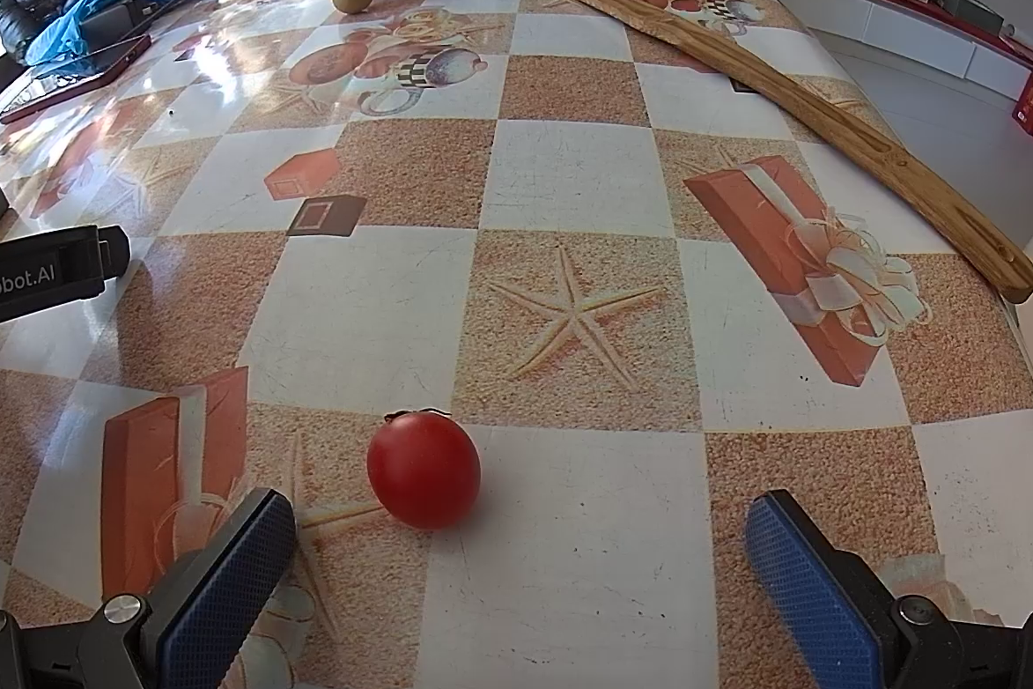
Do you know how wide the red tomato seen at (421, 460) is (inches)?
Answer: 0.9 inches.
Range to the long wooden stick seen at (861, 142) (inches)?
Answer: 7.1 inches.
